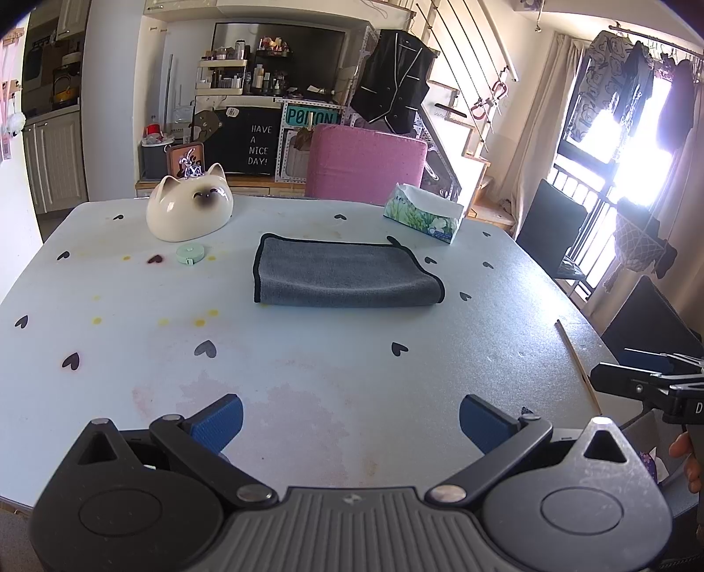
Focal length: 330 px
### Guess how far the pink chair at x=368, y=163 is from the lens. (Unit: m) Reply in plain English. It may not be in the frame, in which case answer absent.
Measured from the camera, the pink chair at x=368, y=163 is 1.861 meters away.

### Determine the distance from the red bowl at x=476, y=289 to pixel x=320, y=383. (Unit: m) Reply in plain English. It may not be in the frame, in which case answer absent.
absent

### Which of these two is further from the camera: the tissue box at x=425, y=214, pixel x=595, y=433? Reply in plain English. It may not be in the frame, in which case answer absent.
Measured from the camera, the farther of the tissue box at x=425, y=214 and pixel x=595, y=433 is the tissue box at x=425, y=214.

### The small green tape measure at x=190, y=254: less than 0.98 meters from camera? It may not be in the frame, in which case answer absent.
yes

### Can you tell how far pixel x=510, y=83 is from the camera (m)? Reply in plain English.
Pixel x=510, y=83 has a depth from the camera of 1.767 meters.

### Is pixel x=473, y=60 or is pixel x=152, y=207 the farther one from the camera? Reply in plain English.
Between pixel x=473, y=60 and pixel x=152, y=207, the more distant from the lens is pixel x=473, y=60.

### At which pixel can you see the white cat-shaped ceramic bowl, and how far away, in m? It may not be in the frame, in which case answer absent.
x=189, y=207, 0.498 meters

